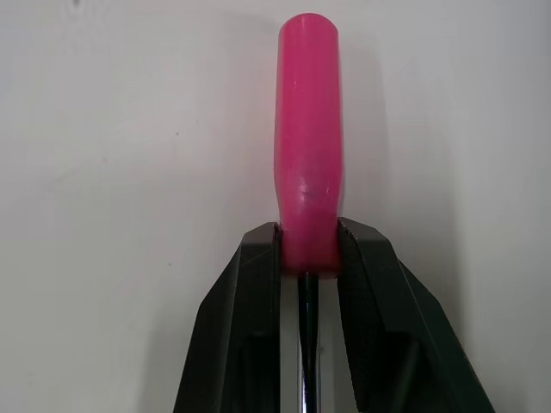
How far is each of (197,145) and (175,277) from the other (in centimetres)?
4.1

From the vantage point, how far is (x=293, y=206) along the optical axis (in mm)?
90

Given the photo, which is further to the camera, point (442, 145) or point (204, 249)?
point (442, 145)

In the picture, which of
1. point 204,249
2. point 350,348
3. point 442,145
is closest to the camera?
point 350,348

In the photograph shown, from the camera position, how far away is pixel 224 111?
0.110 meters

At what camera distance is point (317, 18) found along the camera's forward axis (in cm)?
10.3

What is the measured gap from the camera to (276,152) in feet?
0.329

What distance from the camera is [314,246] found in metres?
0.086

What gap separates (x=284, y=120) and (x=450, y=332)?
0.222 feet

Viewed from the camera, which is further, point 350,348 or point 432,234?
point 432,234

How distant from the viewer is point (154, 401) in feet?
0.285

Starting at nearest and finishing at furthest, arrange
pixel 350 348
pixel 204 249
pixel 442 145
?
pixel 350 348 → pixel 204 249 → pixel 442 145

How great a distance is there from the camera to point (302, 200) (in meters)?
0.089

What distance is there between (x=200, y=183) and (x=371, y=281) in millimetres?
60

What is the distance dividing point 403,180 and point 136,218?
8.4 centimetres

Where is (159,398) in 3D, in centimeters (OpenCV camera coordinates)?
(-3.0, 5.0, 8.7)

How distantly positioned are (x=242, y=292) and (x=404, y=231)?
61 millimetres

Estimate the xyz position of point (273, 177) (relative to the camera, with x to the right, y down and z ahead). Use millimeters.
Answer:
(-1, -8, 105)

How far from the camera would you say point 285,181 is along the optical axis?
0.094m

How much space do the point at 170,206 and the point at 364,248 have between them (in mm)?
59

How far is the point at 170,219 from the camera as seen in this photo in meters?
0.101

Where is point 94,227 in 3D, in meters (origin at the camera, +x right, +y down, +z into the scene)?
(-0.053, 0.007, 0.099)

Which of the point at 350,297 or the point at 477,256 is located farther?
the point at 477,256
